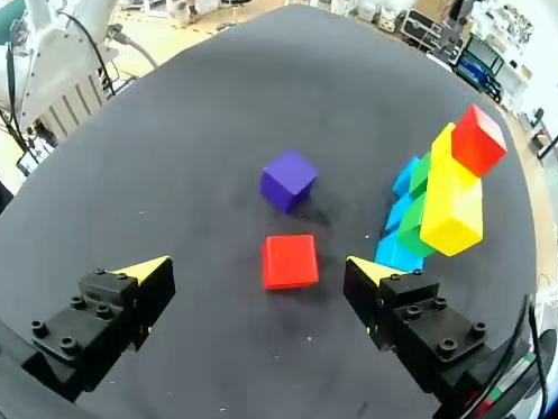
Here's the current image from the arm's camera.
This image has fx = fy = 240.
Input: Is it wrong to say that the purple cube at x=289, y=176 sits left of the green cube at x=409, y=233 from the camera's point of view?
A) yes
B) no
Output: B) no
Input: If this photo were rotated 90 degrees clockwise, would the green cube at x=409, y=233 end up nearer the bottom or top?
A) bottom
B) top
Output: A) bottom
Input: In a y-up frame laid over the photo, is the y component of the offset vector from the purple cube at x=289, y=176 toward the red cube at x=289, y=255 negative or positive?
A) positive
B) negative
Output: B) negative
